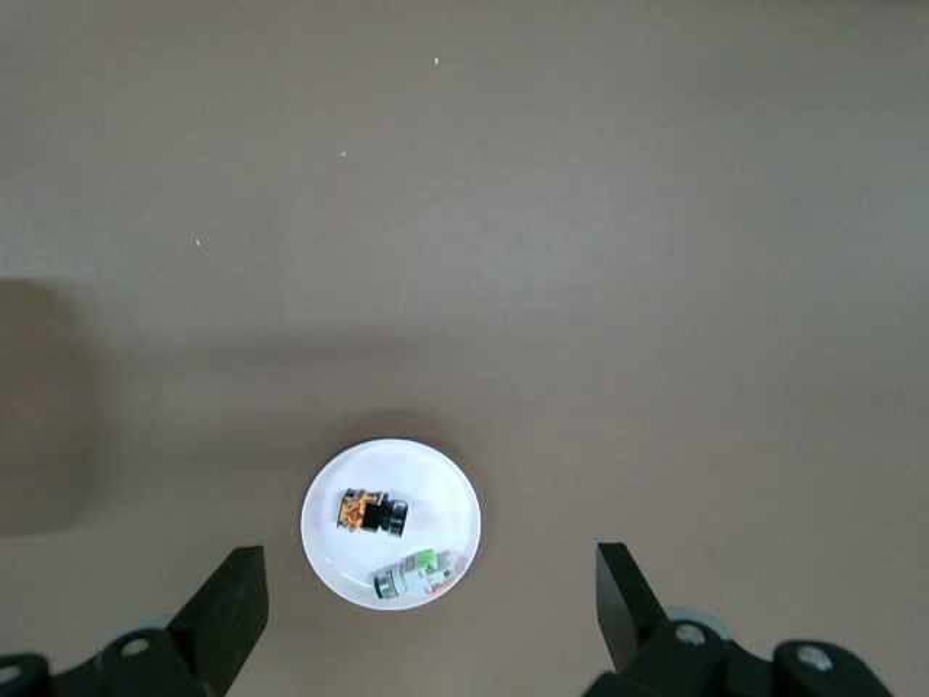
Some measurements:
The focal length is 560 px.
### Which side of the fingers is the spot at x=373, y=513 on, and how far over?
left: 0.079 m

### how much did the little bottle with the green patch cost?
can't tell from the photo

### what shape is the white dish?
It's round.

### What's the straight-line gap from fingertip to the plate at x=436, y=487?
about 0.432 m

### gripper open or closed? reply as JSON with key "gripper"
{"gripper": "open"}

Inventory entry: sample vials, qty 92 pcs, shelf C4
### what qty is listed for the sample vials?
The listed quantity is 92 pcs.

